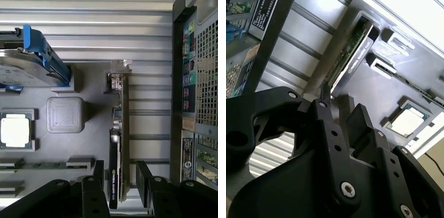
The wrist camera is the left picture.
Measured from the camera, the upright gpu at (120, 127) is 206 mm away.
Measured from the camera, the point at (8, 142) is 262 mm away.
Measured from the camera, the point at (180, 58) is 263 mm away.
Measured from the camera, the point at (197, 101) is 223 mm away.
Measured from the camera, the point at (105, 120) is 279 mm away.
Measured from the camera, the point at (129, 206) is 289 mm away.
